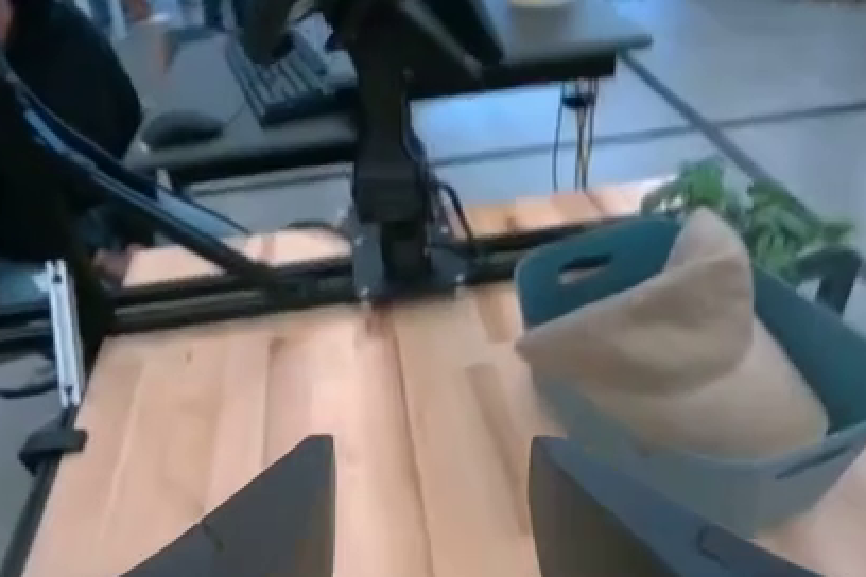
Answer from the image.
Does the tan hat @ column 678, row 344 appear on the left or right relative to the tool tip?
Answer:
Right
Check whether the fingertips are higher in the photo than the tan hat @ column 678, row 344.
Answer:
No
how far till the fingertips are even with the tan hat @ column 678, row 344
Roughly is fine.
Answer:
About 35 centimetres
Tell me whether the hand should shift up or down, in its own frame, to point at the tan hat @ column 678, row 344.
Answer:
Down
